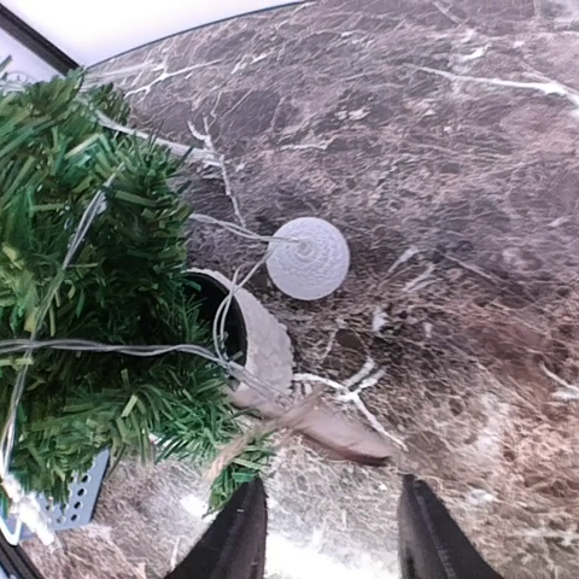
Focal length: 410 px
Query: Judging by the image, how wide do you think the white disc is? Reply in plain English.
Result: Somewhere near 48 millimetres.
